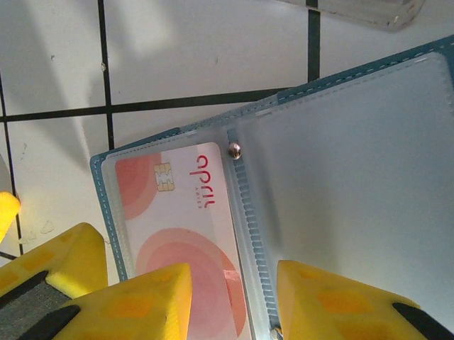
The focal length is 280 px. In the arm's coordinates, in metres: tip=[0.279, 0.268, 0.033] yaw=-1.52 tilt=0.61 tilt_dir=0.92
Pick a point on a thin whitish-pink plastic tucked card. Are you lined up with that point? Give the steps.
Thin whitish-pink plastic tucked card: pixel (177, 227)
Where the gripper would land if lowered straight down: (255, 256)
Offset right in the image ≈ -0.029 m
Offset up in the image ≈ 0.012 m
Image right, in the arm's axes = (cos(yaw), sin(yaw)) = (cos(-1.52), sin(-1.52)) = (0.051, -0.999)
Image up, in the arm's axes = (-sin(yaw), cos(yaw)) = (0.999, 0.051)
Move = offset right × image right + offset up × image up = -0.029 × (0.051, -0.999) + 0.012 × (0.999, 0.051) = (0.011, 0.030) m
Target = tip + move = (0.279, 0.268) + (0.011, 0.030) = (0.290, 0.298) m
Distance to move = √(0.011² + 0.030²) = 0.032 m
Lined up (within 0.02 m)? 0.032 ≥ 0.02, so no
